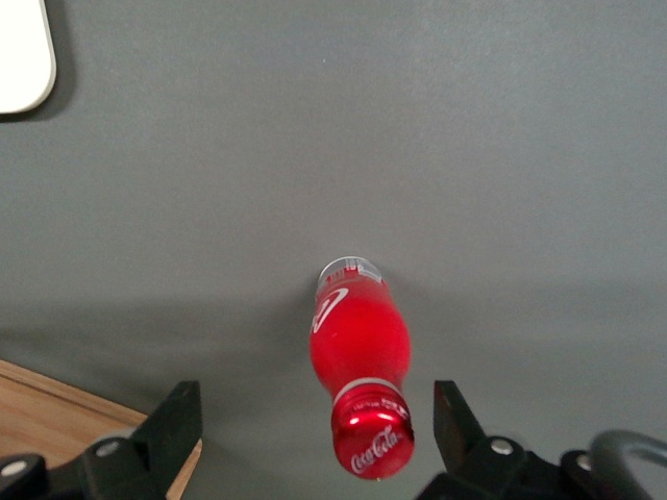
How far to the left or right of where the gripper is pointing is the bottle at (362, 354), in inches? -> Maybe 0.8in right.
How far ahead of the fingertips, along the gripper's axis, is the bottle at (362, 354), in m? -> Still 0.015m.
